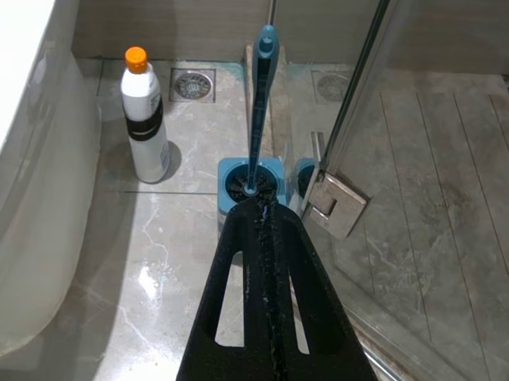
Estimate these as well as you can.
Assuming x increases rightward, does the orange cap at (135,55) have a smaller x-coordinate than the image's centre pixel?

Yes.

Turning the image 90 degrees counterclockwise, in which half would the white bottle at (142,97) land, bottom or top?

Bottom.

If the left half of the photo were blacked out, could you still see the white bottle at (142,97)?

No.

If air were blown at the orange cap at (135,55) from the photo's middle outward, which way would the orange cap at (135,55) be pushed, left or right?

Left.

